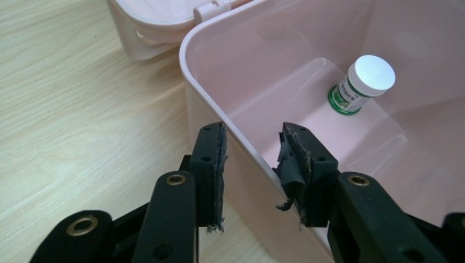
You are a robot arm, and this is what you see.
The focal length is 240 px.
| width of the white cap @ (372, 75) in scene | 3.9 cm |
